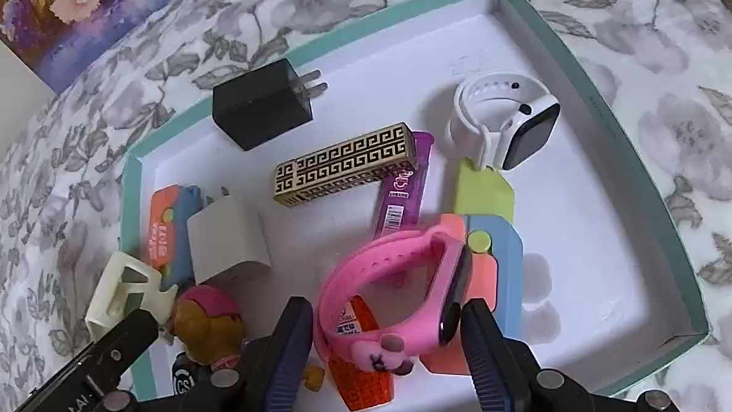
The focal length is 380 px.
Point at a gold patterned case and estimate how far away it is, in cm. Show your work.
Location: (380, 154)
Opposite edges: (336, 143), (349, 188)
Size in the image = sqrt((349 - 336)**2 + (188 - 143)**2) = 47 px
Real size ~ 2.4 cm
Depth = focal length * real size / size in the image = 380 * 2.4 / 47 = 19.4 cm
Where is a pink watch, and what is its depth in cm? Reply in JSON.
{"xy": [431, 327], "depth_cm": 10.7}
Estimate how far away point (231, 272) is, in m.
0.185
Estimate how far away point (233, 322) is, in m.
0.169
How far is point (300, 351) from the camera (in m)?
0.098
